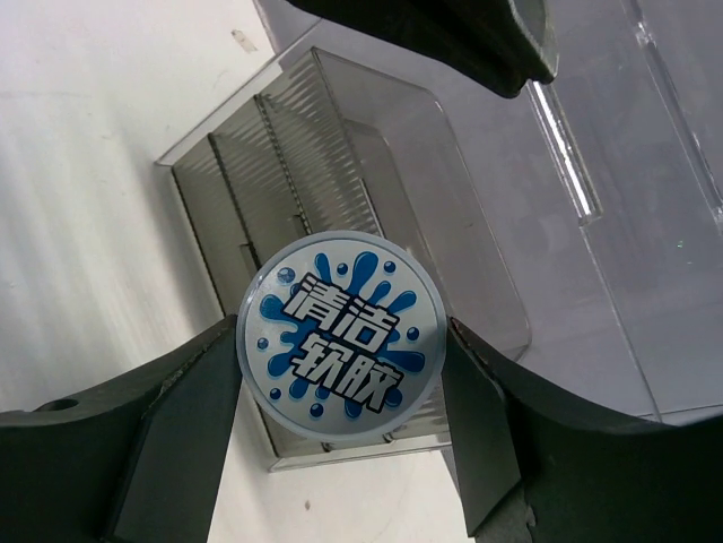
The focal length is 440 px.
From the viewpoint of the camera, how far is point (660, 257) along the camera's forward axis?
1.290ft

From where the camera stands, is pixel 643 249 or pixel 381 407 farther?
pixel 643 249

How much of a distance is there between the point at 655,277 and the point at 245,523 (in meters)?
0.396

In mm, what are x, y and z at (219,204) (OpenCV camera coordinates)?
(-108, -56, 336)

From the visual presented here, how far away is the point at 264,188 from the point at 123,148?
108mm

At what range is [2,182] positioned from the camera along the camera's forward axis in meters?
0.246

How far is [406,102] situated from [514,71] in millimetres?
289

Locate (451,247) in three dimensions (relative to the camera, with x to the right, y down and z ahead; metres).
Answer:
(0.091, -0.031, 0.450)

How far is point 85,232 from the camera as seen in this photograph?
275mm

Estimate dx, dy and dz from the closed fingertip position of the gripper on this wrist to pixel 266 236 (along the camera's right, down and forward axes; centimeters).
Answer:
(-6.3, -4.6, 17.1)

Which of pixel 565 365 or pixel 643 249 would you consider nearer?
pixel 643 249

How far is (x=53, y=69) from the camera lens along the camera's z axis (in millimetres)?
294

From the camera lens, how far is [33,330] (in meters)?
0.234

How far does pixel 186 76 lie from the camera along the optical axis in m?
0.394

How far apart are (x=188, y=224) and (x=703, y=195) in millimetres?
426

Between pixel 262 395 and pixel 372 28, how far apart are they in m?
0.113

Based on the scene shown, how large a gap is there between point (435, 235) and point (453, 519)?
322 mm

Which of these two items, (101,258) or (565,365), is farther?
(565,365)

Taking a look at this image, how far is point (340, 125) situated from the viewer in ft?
0.905

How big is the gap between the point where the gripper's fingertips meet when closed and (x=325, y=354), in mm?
18

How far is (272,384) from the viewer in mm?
132

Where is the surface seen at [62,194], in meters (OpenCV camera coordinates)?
(-0.185, -0.052, 0.271)

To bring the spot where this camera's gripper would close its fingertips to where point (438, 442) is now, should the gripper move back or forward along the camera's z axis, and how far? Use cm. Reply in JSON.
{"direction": "forward", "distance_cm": 12.9}

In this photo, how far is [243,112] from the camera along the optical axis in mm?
312

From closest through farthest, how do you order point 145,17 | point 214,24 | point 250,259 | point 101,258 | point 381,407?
point 381,407, point 101,258, point 250,259, point 145,17, point 214,24

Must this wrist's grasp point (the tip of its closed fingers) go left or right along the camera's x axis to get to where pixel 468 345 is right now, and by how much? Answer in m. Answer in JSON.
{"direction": "right", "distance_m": 0.034}

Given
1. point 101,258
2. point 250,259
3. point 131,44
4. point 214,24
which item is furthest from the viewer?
point 214,24
